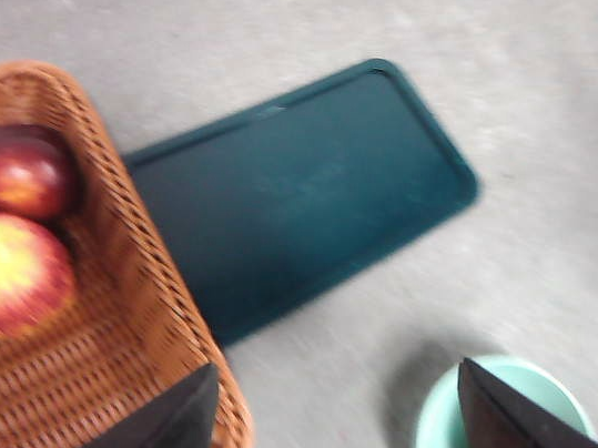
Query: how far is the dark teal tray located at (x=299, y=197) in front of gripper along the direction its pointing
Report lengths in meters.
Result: 0.282 meters
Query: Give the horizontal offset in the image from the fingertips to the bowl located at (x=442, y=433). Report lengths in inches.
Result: right 2.8 inches
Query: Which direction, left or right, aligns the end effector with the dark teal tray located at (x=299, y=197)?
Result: left
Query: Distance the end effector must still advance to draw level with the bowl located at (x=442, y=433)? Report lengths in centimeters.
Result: 18.6 centimeters
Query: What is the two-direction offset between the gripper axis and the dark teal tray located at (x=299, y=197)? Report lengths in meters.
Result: left 0.034 meters, then down 0.026 meters
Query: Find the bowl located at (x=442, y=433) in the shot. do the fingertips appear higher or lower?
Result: higher
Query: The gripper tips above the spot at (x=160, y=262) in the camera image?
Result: no
